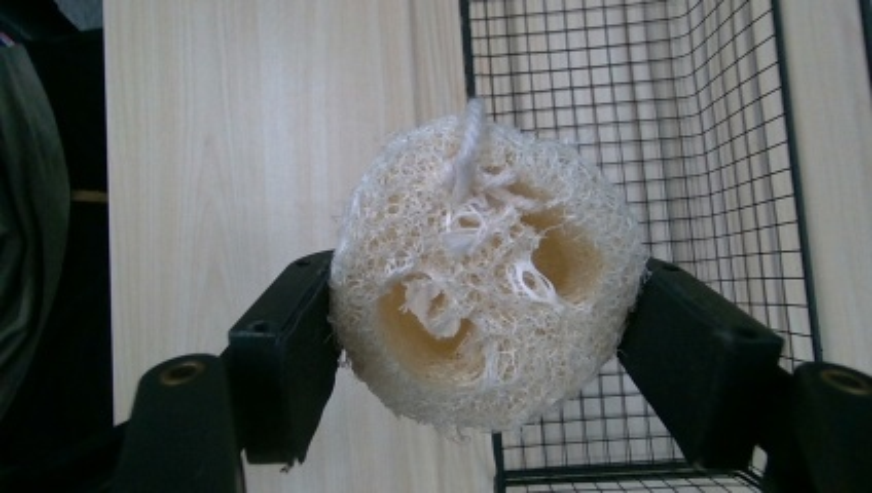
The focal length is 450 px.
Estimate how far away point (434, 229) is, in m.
0.078
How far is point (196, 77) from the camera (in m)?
0.300
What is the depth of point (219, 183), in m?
0.293
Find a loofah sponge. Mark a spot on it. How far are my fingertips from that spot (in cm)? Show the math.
Where the fingertips would meet: pixel (470, 272), depth: about 11.2 cm
Loofah sponge: pixel (488, 259), depth: about 7.8 cm
Forward = object depth - fingertip depth = 7.8 - 11.2 = -3.4 cm
Right of the fingertips: about 0.0 cm
Down from the fingertips: about -0.4 cm
Total distance = sqrt(forward^2 + right^2 + down^2) = sqrt((-3.4)^2 + 0.0^2 + (-0.4)^2) = 3.4 cm
